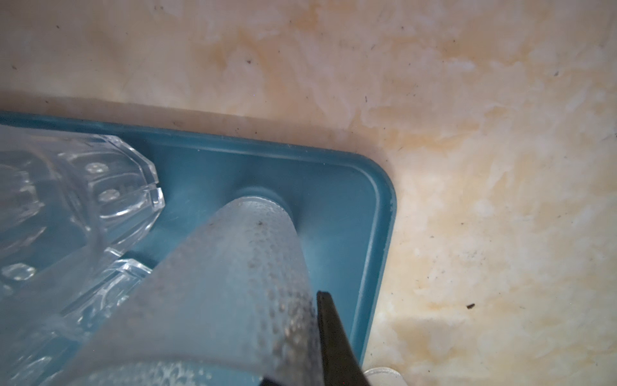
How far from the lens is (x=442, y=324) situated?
0.188m

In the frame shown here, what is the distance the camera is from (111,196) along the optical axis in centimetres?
11.0

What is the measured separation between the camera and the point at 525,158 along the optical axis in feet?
0.484

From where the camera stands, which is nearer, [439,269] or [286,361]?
[286,361]

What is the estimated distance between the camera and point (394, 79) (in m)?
0.132

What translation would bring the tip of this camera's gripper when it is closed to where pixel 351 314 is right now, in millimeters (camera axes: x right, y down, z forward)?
(34, 45, 84)

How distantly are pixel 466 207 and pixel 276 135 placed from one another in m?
0.144

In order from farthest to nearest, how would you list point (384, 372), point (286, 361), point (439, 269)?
point (384, 372), point (439, 269), point (286, 361)

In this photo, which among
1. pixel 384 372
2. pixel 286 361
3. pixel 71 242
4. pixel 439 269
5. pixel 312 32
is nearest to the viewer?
pixel 286 361

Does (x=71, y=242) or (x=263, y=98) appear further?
(x=263, y=98)

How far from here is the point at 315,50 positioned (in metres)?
0.127

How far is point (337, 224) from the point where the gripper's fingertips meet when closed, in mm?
68

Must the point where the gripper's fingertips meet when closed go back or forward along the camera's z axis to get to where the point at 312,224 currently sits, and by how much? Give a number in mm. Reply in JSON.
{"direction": "forward", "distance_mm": 59}

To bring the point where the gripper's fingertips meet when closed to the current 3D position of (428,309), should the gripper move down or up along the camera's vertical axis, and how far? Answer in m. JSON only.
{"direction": "down", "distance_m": 0.044}

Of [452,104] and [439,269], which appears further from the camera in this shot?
[439,269]

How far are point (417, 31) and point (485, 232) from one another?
14.1cm

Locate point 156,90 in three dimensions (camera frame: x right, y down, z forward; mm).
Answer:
(-93, -57, 131)

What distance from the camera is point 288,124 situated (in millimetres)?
138

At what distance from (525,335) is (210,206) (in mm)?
289

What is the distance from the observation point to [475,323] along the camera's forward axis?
18.9 centimetres

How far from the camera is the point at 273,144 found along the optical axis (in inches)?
5.37

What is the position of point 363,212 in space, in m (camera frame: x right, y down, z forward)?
(0.038, 0.015, 0.152)

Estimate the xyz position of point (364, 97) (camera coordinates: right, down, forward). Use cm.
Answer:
(3.4, -5.4, 13.5)

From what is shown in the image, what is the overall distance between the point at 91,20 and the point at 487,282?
0.316m

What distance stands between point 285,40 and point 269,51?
11mm

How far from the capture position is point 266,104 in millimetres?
134

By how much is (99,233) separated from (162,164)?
0.051 metres
